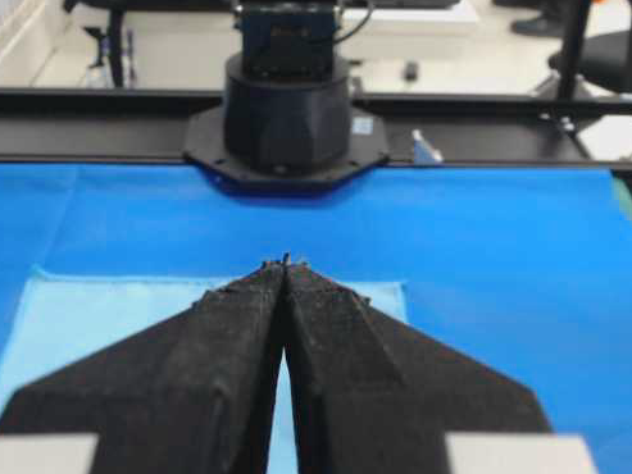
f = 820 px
Operator: What distance separates the towel at <100, 326> from the camera? No need to be exact.
Robot: 58 cm
Operator: Compute the depth of the surface at <142, 181> in camera coordinates. No need to be exact.
Robot: 79 cm
Operator: The surface at <341, 231> is how far from the camera? No need to be exact.
Robot: 72 cm
Operator: Which is closer: the surface at <408, 365>, the surface at <242, 232>?
Robot: the surface at <408, 365>
Operator: What distance is the surface at <568, 69> from the camera at? No need to be exact.
Robot: 94 cm
Operator: Can you measure the towel at <100, 326> to the surface at <568, 69>? No need to be exact.
Robot: 62 cm
Operator: What's the z-distance of the surface at <373, 223> from the camera? No need to be exact.
Robot: 73 cm
